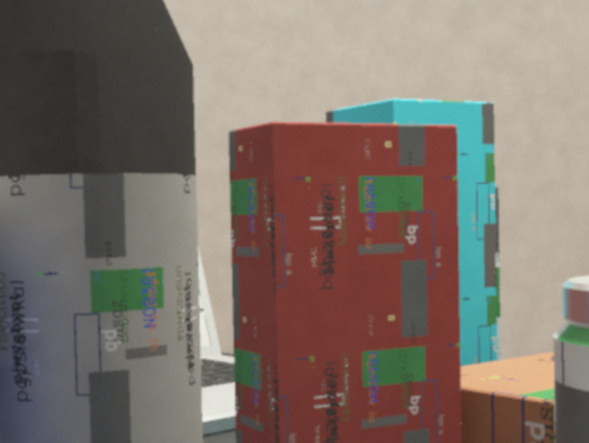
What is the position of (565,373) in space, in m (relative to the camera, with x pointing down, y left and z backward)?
(0.052, -0.092, -0.350)

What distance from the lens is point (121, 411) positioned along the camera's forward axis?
29.9 centimetres

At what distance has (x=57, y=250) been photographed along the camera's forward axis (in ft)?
0.96

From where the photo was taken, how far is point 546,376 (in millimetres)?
472

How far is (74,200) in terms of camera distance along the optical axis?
0.965 ft

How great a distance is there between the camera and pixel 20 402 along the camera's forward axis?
0.972 feet

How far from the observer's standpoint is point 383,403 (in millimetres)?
417

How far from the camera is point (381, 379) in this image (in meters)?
0.42

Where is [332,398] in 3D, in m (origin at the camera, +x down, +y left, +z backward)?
(0.071, -0.015, -0.406)

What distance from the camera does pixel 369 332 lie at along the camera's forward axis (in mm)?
414

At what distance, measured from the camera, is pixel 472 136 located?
1.945 ft
